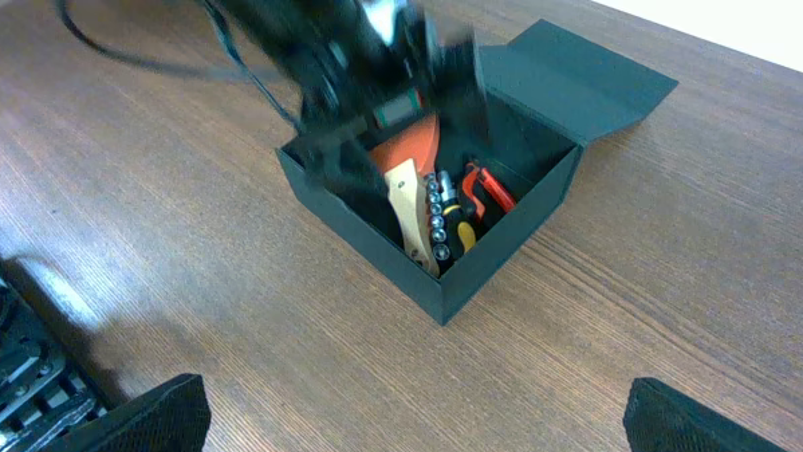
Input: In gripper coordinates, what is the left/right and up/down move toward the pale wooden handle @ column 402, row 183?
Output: left: 15 mm; down: 52 mm
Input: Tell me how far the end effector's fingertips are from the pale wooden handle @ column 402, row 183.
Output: 331 mm
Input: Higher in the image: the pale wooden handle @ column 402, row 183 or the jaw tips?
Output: the pale wooden handle @ column 402, row 183
